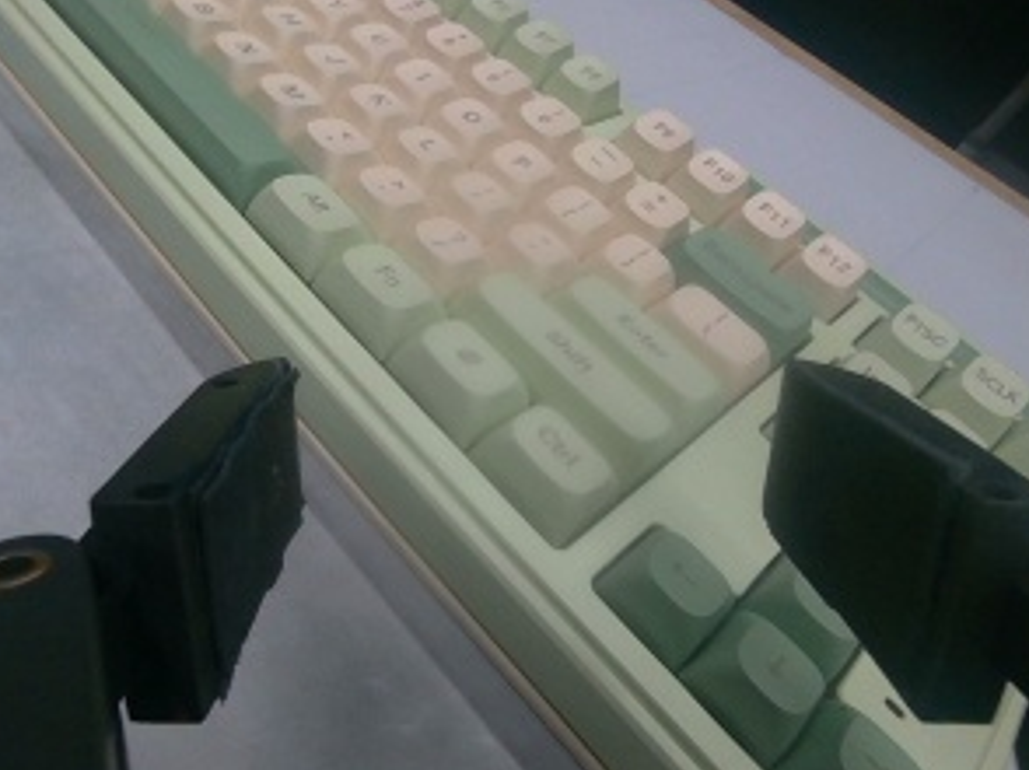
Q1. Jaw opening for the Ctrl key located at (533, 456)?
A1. 2.2 centimetres

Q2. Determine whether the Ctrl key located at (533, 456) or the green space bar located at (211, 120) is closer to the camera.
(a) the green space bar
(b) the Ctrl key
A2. (b) the Ctrl key

